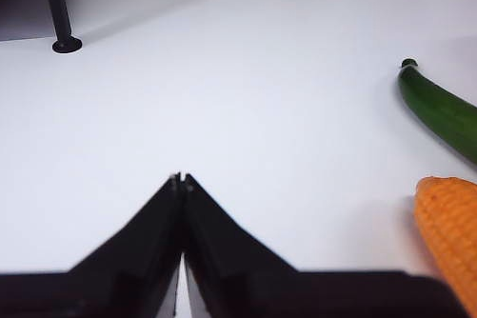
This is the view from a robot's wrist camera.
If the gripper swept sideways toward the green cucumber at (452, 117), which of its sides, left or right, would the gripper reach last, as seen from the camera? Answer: right
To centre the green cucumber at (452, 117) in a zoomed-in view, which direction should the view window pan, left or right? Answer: right
